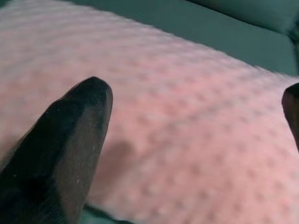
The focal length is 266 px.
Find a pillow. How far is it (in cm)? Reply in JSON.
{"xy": [164, 108], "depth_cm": 22.7}
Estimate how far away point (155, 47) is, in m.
0.280
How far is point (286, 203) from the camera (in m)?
0.219
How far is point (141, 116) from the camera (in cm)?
22.0
